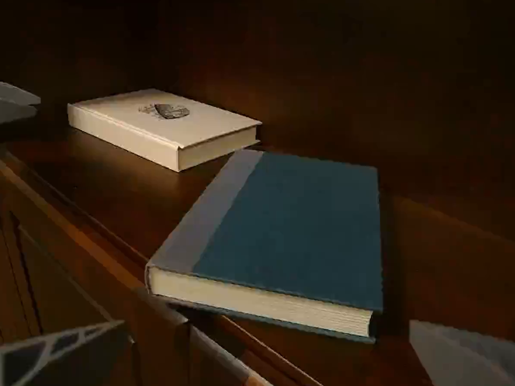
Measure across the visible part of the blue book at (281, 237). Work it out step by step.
True size ~ 15.8 cm
Edges: (184, 218), (380, 257)
Apparent size = sqrt((380 - 184)**2 + (257 - 218)**2) = 200 px
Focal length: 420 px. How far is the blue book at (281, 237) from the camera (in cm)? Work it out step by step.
Depth = focal length * true size / apparent size = 420 * 15.8 / 200 = 33.2 cm
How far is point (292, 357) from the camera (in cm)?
26.5
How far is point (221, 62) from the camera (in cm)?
60.5
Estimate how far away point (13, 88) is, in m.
0.405
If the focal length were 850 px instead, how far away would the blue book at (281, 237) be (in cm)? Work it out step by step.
Depth = focal length * true size / apparent size = 850 * 15.8 / 200 = 67.2 cm
